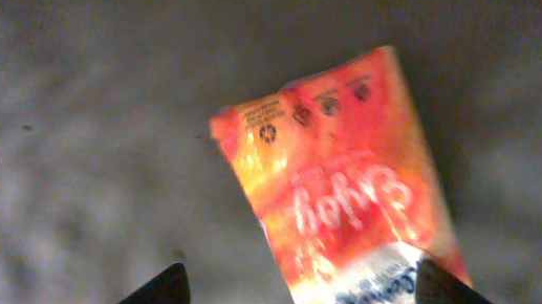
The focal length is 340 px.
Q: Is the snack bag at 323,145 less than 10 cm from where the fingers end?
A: yes
